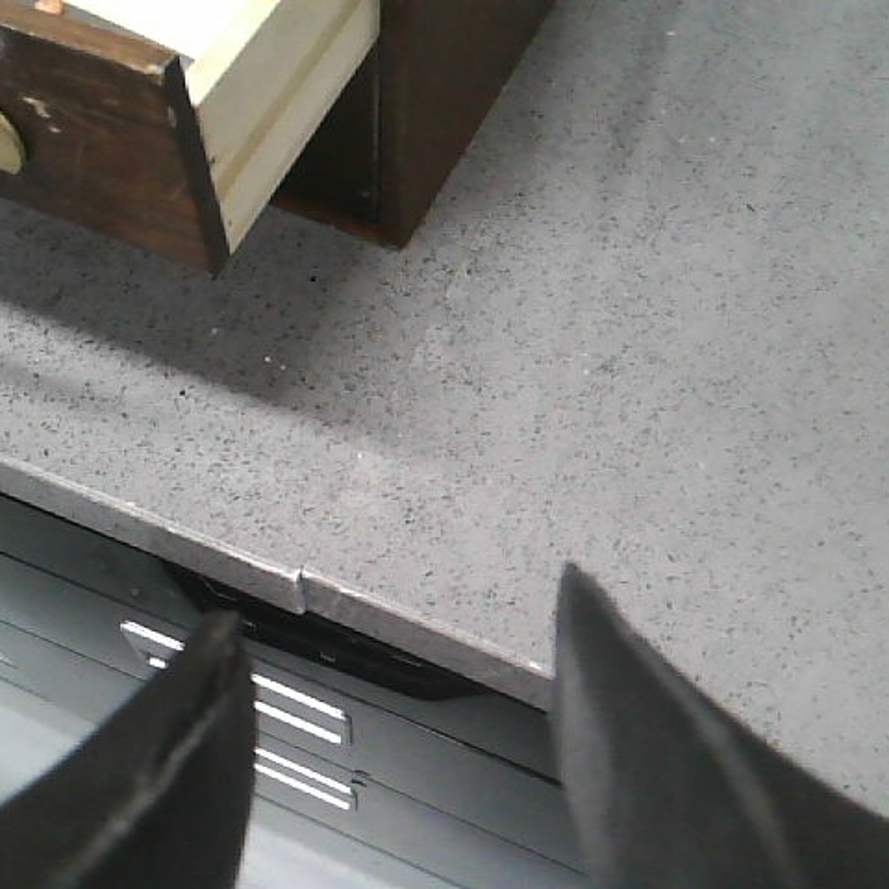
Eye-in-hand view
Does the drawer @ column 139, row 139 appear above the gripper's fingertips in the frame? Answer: Yes
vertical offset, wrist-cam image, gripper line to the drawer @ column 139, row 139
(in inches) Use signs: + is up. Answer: 2.2
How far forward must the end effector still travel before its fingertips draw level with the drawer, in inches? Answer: 6.5
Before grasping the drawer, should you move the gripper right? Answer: No
